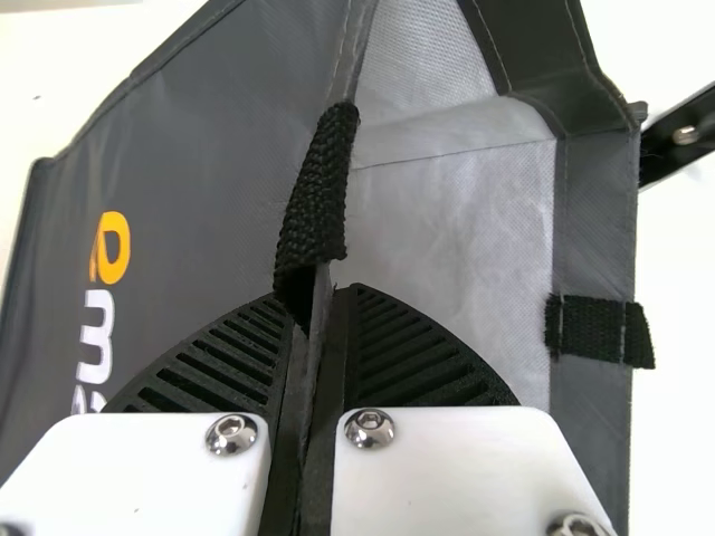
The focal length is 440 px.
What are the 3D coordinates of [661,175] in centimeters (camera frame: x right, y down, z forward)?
(23.1, -7.0, 33.0)

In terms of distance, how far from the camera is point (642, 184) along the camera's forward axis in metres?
0.34

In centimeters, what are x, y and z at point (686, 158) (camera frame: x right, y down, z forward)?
(24.0, -8.0, 31.7)

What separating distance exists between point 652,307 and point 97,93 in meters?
0.68

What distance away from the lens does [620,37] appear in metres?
0.39

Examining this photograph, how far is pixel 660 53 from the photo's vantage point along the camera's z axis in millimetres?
371

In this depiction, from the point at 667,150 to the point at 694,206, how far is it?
48 millimetres

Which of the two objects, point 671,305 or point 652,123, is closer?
point 652,123

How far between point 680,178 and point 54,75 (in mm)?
682

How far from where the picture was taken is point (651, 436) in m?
0.42

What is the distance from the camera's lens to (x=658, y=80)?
1.175 ft

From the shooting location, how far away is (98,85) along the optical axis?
56.6 cm

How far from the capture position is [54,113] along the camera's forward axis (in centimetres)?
52.0

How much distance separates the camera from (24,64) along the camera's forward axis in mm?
531

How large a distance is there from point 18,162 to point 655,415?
711 mm

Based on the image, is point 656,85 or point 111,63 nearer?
point 656,85

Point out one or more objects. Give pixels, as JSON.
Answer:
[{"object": "bag", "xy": [201, 168]}]
